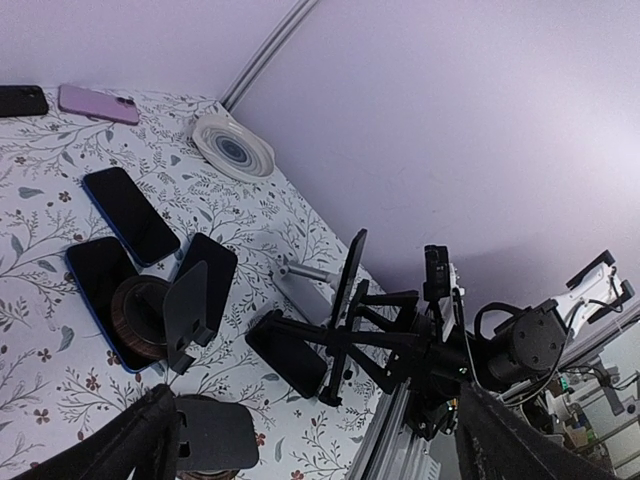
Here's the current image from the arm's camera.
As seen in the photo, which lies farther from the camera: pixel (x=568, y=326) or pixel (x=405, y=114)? Pixel (x=405, y=114).
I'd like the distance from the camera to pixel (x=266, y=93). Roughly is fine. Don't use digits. Thirty-one inches.
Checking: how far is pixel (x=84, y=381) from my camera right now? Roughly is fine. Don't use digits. Nine inches.
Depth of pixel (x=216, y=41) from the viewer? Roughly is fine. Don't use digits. Twenty-four inches.
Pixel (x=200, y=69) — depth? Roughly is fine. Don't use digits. Twenty-six inches.
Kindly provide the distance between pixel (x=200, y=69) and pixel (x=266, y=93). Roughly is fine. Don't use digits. Seven inches.
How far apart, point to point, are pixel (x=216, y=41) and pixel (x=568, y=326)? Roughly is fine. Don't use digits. Thirty-one inches.
